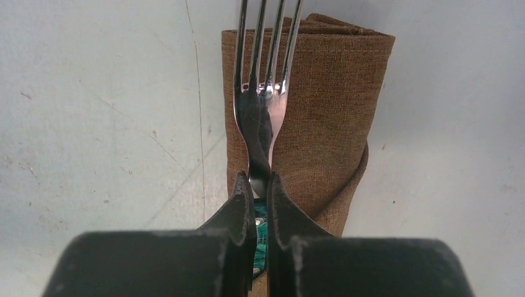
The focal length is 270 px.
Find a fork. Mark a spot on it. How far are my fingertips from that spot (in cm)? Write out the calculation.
Where the fingertips would meet: at (261, 179), depth ~ 14.9 cm
Fork: at (259, 97), depth ~ 11.7 cm
Forward = object depth - fingertip depth = 11.7 - 14.9 = -3.2 cm
Right of the fingertips ~ -0.1 cm
Down from the fingertips ~ -3.9 cm
Distance = sqrt(forward**2 + right**2 + down**2) = sqrt((-3.2)**2 + (-0.1)**2 + (-3.9)**2) = 5.0 cm
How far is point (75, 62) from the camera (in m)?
0.17
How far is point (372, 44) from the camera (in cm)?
14.8
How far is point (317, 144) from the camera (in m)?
0.17
